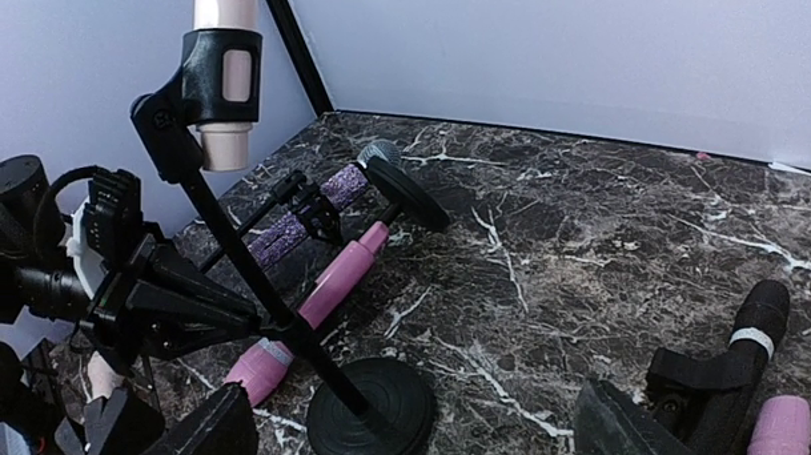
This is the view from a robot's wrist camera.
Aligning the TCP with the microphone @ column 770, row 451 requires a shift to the right.
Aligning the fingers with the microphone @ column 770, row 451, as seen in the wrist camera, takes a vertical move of 15.0 centimetres down.
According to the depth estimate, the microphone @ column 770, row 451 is 19.0 centimetres from the camera.
